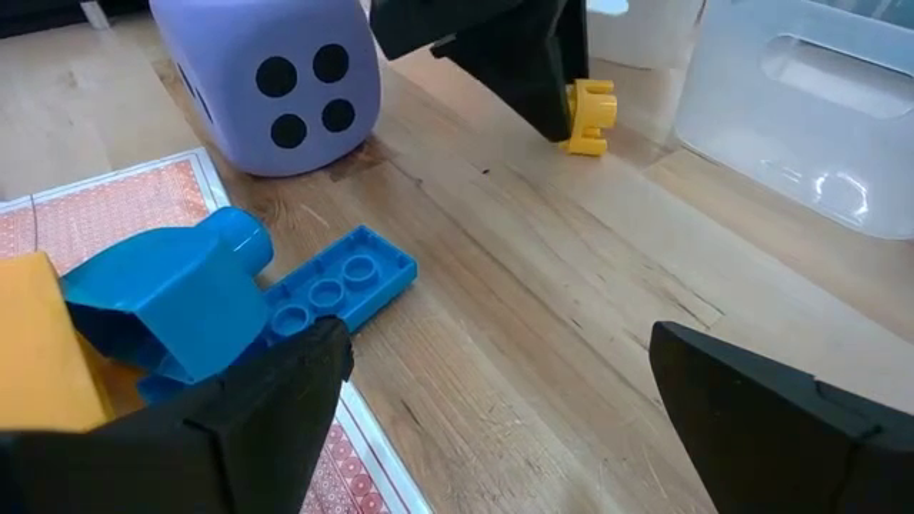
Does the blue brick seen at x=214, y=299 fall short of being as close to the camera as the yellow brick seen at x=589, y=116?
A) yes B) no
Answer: B) no
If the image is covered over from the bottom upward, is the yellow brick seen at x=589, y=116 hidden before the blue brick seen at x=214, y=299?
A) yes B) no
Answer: B) no
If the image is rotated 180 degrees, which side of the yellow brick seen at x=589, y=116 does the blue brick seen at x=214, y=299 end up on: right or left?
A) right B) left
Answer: A) right
